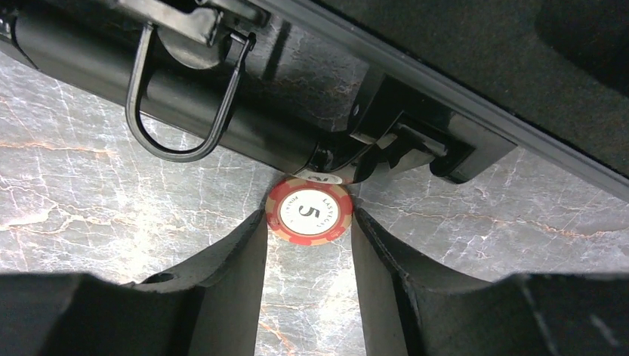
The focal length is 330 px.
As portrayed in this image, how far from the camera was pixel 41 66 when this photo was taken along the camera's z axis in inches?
3.73

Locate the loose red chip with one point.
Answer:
(309,211)

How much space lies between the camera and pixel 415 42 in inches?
2.37

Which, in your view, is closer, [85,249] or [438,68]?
[438,68]

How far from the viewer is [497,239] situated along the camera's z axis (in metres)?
0.162

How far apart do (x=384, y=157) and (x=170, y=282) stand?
0.210ft

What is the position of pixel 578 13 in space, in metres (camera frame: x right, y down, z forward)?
(0.062, -0.038, 0.076)

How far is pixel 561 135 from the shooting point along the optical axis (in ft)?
0.236

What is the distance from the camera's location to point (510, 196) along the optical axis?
0.483 feet

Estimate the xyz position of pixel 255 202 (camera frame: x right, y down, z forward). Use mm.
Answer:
(-27, 11, 147)

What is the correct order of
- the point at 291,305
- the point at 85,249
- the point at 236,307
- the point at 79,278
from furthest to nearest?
the point at 291,305 > the point at 85,249 > the point at 236,307 > the point at 79,278

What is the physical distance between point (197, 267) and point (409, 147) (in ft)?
0.205

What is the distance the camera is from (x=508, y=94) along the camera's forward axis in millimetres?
66

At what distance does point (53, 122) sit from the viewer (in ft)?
0.411

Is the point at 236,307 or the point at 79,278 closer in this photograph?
the point at 79,278

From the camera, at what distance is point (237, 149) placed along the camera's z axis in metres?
0.110

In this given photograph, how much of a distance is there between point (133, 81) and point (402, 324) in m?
0.091

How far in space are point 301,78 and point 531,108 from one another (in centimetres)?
7.3
